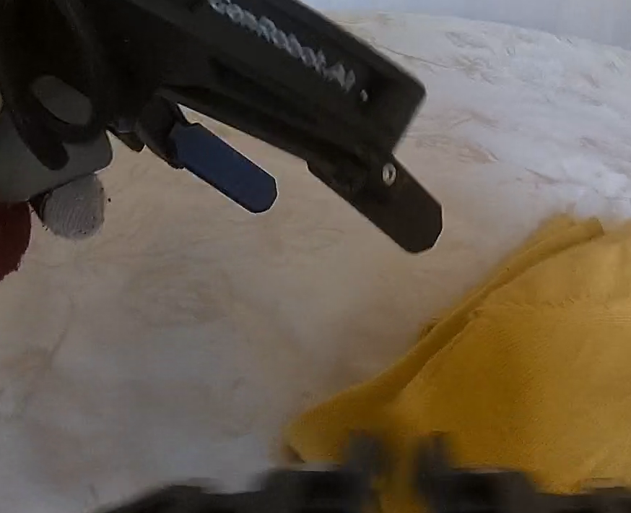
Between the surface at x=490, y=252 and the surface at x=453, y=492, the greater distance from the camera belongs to the surface at x=490, y=252.
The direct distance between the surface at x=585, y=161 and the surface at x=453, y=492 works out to 38 cm.
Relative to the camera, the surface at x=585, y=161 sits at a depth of 39 cm.
